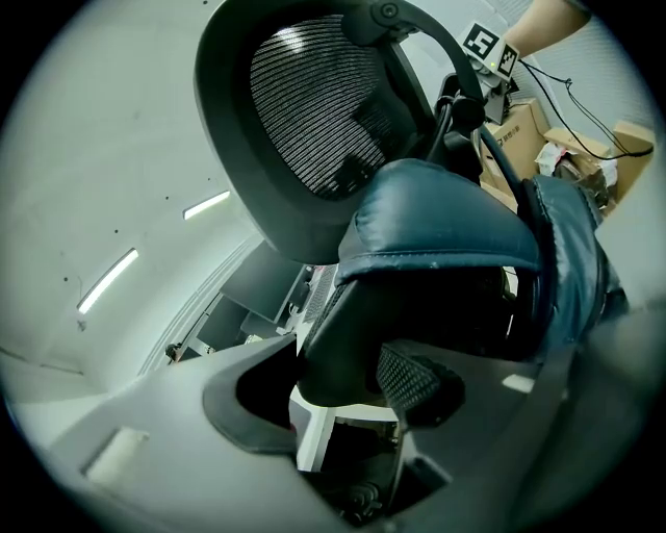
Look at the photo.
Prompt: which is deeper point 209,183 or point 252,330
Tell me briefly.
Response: That would be point 209,183.

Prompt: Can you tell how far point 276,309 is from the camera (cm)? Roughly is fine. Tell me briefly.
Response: The camera is 69cm from point 276,309.

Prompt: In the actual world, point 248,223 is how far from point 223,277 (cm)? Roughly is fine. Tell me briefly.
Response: Around 169cm, point to point.

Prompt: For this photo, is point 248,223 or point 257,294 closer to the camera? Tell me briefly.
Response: The nearer one is point 257,294.

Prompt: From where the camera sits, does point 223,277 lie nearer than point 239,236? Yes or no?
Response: yes

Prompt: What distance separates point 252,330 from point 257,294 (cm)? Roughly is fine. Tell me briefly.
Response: Straight line: 23cm.

